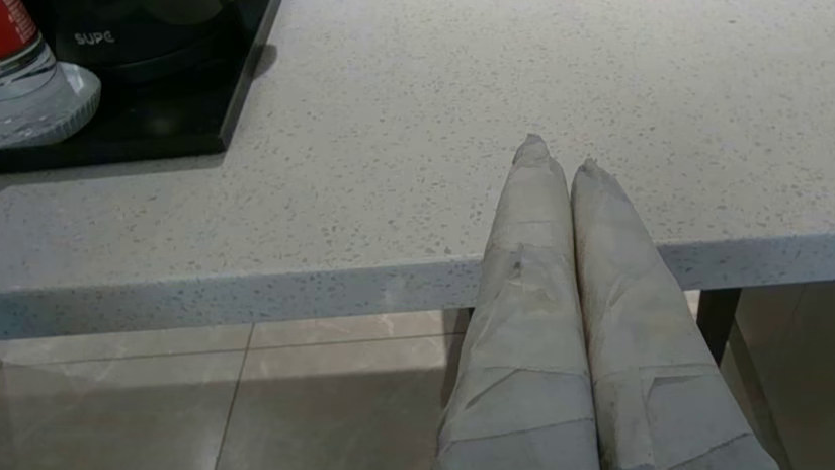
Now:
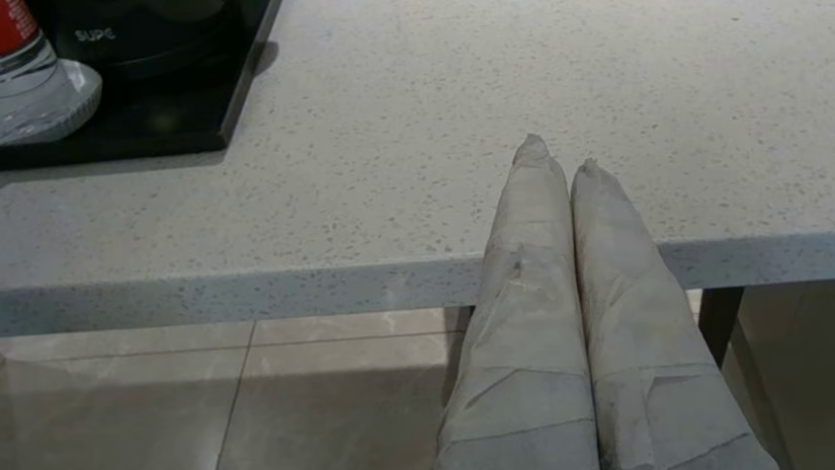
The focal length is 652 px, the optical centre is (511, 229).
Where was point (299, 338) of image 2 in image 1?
[297, 341]
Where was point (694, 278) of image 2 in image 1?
[693, 279]
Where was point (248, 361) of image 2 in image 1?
[246, 364]
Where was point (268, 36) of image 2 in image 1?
[267, 40]
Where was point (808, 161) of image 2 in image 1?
[805, 163]
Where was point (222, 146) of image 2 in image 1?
[221, 149]
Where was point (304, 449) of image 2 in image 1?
[302, 451]
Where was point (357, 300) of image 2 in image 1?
[357, 302]
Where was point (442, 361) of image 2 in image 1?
[441, 363]
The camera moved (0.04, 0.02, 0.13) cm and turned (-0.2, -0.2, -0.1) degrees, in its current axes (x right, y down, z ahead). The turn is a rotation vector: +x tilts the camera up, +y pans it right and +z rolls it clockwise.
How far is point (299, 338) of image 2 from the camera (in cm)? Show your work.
In image 1: (297, 341)
Lens distortion: small
With the camera's turn undone = (297, 341) rotated by (0.2, 0.2, 0.1) degrees = (299, 338)
Parallax in x = 299 - 299 = 0 px, too small to triangulate
Estimated depth: about 138.2 cm
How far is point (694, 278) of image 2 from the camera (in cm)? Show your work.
In image 1: (693, 279)
Lens distortion: small
With the camera's turn undone = (693, 279) rotated by (0.2, 0.2, 0.1) degrees = (695, 277)
Parallax in x = 695 - 694 = 1 px, too small to triangulate
Estimated depth: about 33.0 cm
